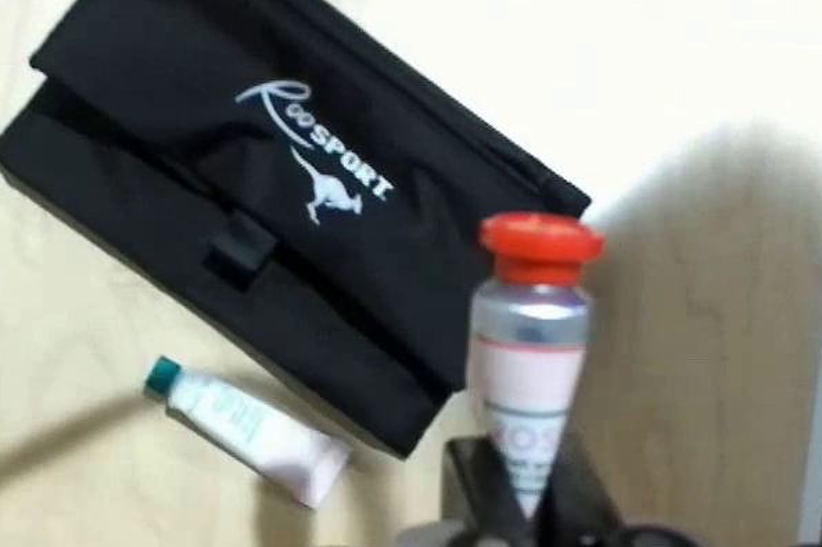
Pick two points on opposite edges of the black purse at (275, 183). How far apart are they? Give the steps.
Actual size ≈ 10.6 cm
Endpoints: (183, 307), (380, 44)
Size in the image = √((380 − 183)² + (307 − 44)²) = 329 px
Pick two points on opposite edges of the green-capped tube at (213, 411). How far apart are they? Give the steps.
Actual size ≈ 7.0 cm
Endpoints: (147, 376), (336, 478)
Size in the image = √((336 − 147)² + (478 − 376)²) = 215 px
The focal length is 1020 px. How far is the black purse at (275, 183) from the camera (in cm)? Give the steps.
Depth = focal length × actual size / size in the image = 1020 × 10.6 / 329 = 32.9 cm
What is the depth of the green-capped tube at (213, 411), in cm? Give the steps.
Depth = focal length × actual size / size in the image = 1020 × 7.0 / 215 = 33.2 cm
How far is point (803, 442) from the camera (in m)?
0.34
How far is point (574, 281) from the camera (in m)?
0.15
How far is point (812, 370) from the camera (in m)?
0.34
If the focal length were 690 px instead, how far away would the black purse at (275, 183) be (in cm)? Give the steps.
Depth = focal length × actual size / size in the image = 690 × 10.6 / 329 = 22.2 cm
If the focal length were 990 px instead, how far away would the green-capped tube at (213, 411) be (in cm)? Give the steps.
Depth = focal length × actual size / size in the image = 990 × 7.0 / 215 = 32.2 cm
